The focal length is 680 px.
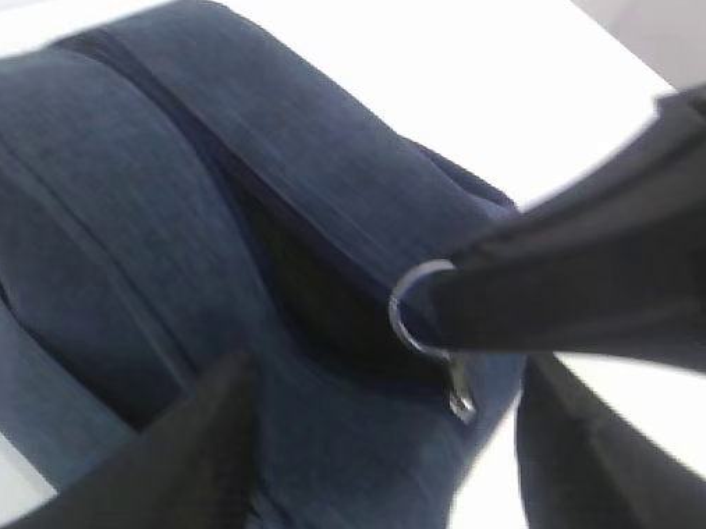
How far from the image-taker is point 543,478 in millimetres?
105

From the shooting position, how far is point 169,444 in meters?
0.089

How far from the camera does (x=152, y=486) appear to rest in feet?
0.263

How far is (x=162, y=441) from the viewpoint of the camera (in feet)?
0.294

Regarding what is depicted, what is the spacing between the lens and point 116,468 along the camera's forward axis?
0.084 meters

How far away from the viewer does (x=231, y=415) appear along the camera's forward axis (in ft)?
0.331

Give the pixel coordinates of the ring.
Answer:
(419, 312)

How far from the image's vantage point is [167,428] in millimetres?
93

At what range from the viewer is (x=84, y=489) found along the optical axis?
80 mm

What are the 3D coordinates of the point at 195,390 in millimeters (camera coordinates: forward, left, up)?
(104, 23, -19)

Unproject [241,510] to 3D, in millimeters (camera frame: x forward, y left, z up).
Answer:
(109, 17, -38)
